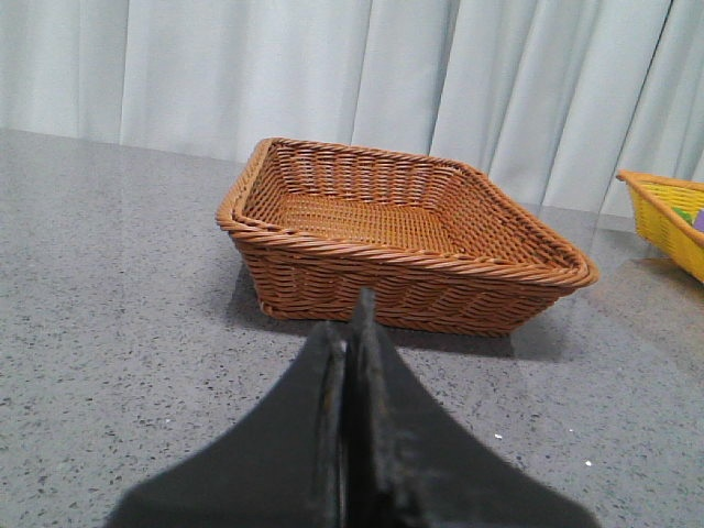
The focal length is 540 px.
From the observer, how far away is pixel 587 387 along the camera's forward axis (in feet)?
1.091

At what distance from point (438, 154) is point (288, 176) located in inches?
10.59

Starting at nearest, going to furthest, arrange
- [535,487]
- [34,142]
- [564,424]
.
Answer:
[535,487] → [564,424] → [34,142]

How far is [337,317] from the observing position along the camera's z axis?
1.150 feet

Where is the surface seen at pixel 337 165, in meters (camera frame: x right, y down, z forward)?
(-0.018, -0.085, 0.615)

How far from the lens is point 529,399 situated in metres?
0.309

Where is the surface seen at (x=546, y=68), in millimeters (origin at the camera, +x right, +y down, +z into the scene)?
(271, -240, 762)

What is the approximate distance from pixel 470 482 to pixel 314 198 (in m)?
0.555

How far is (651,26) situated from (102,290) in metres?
0.771

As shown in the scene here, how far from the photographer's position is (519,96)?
764 millimetres

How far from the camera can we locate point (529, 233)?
42.3cm

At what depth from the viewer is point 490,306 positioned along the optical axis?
34.1cm

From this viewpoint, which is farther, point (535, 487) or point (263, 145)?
point (263, 145)

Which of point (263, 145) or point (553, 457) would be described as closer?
point (553, 457)

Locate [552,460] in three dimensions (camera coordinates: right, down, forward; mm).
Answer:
(96, 107, 263)

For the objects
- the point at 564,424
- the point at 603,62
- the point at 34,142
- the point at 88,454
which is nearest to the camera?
the point at 88,454

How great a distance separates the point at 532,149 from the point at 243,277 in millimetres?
558

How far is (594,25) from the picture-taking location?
0.754m

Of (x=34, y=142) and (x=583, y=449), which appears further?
(x=34, y=142)

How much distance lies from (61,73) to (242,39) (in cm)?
24.3

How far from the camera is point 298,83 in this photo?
74.1 cm

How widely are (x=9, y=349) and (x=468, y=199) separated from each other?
41.6 centimetres

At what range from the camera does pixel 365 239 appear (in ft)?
1.660
